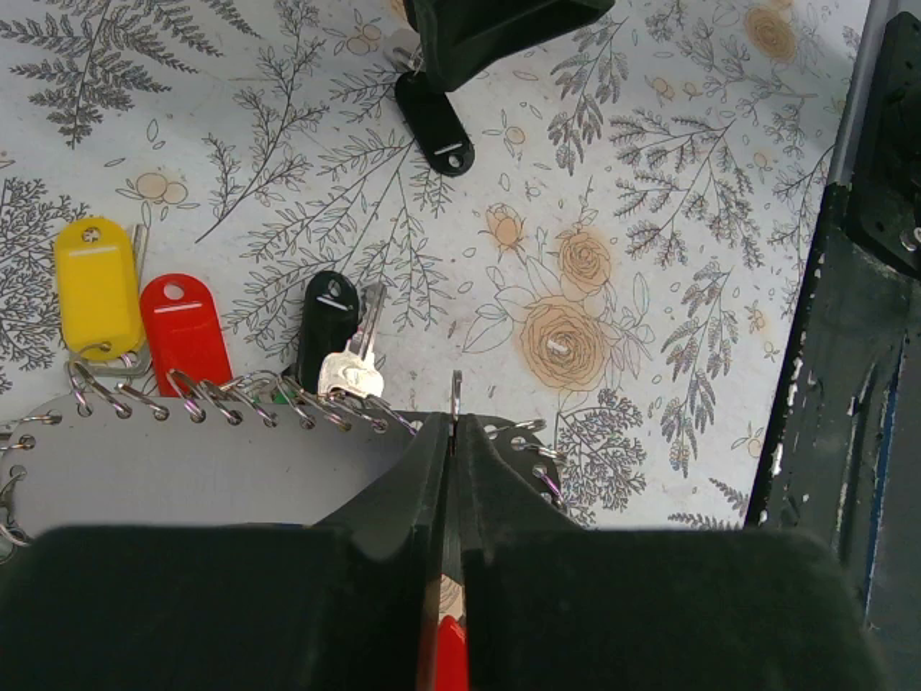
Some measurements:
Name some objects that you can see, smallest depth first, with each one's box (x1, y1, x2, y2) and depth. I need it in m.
1. metal ring: [165, 369, 206, 423], 0.144 m
2. metal ring: [199, 380, 243, 426], 0.156 m
3. yellow key tag: [55, 217, 144, 361], 0.176 m
4. red key tag: [141, 274, 232, 397], 0.180 m
5. silver key: [318, 284, 386, 399], 0.190 m
6. black key tag: [295, 271, 360, 393], 0.193 m

